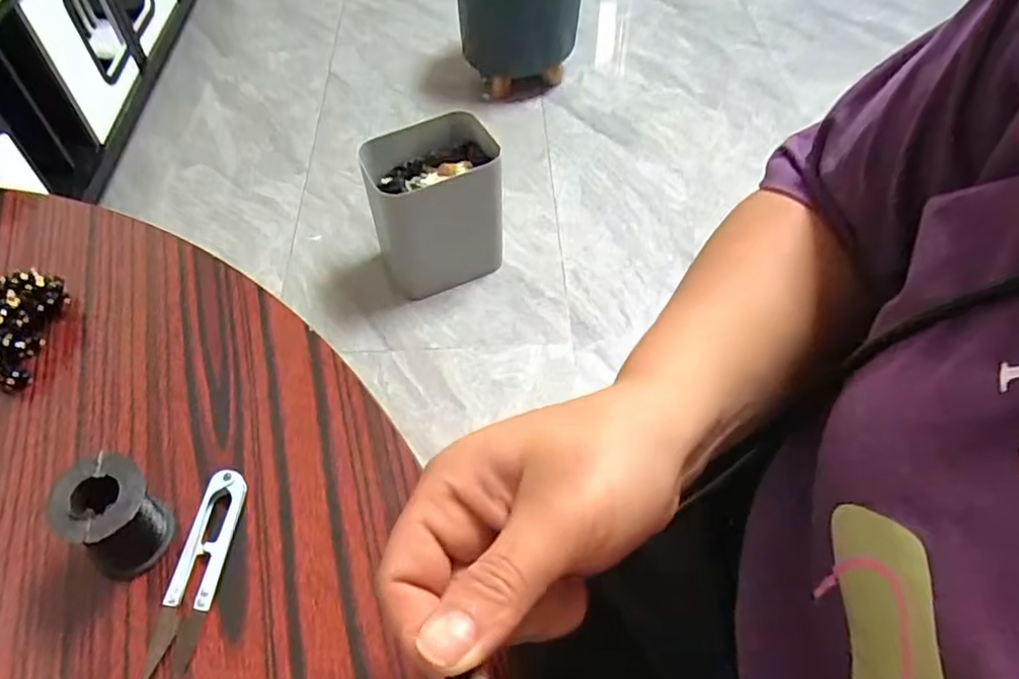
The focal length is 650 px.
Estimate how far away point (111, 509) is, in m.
0.29
